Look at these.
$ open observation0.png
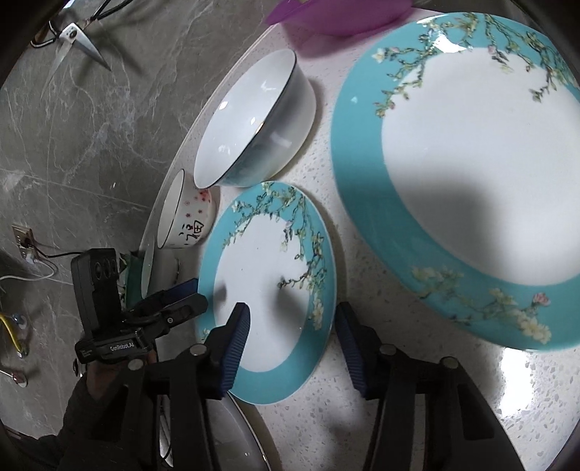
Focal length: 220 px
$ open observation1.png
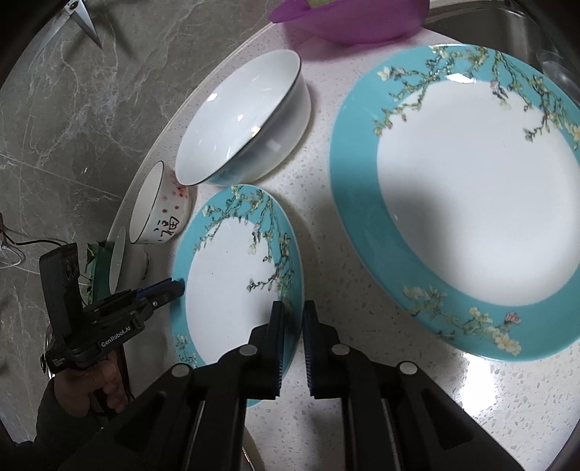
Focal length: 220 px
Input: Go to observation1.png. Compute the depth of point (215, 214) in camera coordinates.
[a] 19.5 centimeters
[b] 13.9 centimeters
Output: a
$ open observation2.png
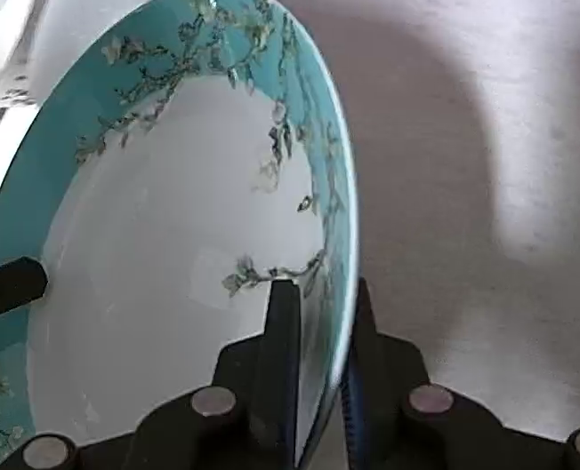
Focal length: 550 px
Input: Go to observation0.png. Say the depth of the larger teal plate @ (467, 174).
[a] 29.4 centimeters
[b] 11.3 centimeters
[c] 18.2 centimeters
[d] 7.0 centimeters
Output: d
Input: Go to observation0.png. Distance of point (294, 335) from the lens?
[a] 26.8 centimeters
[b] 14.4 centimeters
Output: b
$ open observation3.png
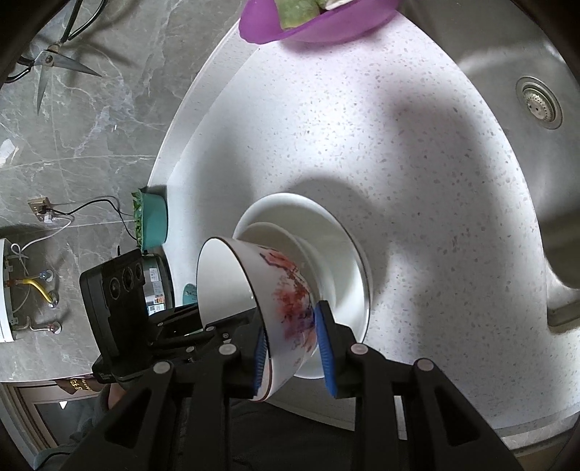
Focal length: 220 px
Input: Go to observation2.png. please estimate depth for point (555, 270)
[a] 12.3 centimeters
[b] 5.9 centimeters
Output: a
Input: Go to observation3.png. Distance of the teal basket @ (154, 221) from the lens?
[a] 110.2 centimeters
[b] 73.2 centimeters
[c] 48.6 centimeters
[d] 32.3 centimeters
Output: c
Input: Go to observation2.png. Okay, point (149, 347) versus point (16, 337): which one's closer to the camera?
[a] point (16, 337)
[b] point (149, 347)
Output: b
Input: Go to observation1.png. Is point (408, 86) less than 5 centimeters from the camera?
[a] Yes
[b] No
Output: b
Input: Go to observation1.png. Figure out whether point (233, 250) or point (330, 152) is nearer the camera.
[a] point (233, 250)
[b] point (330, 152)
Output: b
